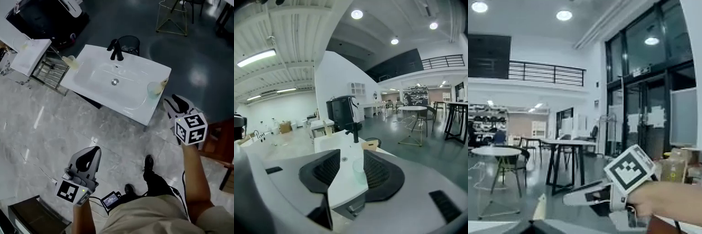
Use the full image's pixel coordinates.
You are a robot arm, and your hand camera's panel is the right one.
Range to the point at 646,85? (Unit: centimeters)
Answer:
The camera is 515 cm from the point at 646,85.
Range to the point at 533,8? (Unit: centimeters)
Answer:
The camera is 605 cm from the point at 533,8.
Range to the point at 629,8? (Unit: centimeters)
Answer:
The camera is 507 cm from the point at 629,8.
Range to the point at 560,187? (Unit: centimeters)
Answer:
The camera is 236 cm from the point at 560,187.
